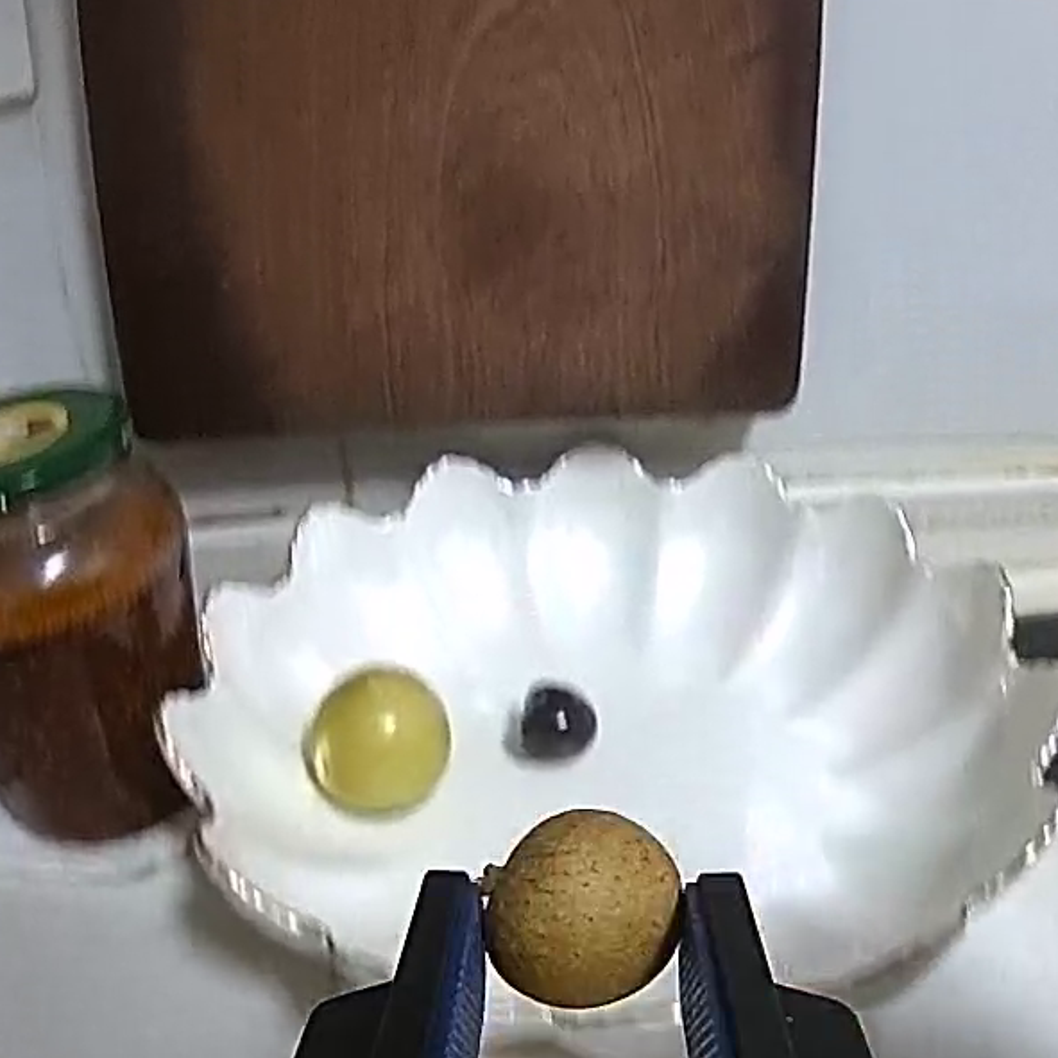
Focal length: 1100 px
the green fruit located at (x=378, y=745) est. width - 5 cm
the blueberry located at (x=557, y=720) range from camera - 38 cm
